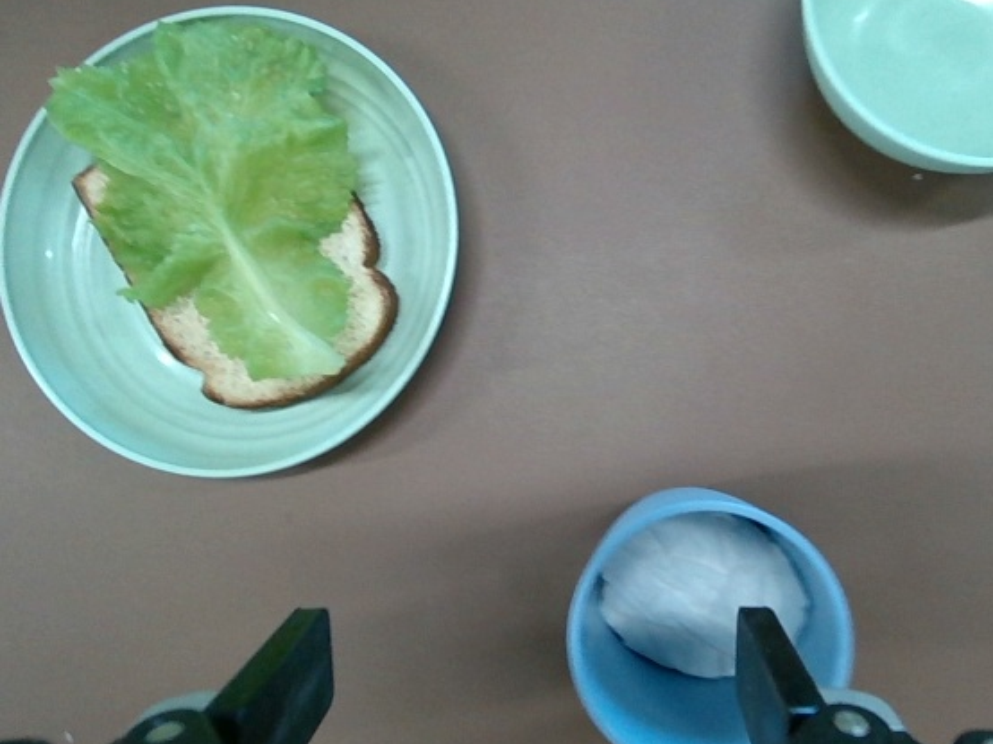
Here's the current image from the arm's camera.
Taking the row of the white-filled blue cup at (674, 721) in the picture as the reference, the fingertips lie above it.
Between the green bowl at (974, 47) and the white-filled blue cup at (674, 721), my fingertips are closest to the white-filled blue cup.
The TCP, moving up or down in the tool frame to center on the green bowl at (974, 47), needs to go 18.1 cm up.
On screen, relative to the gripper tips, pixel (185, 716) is lower.
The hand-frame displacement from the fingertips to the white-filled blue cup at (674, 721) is 4.1 cm to the right, 5.8 cm down and 5.2 cm forward.
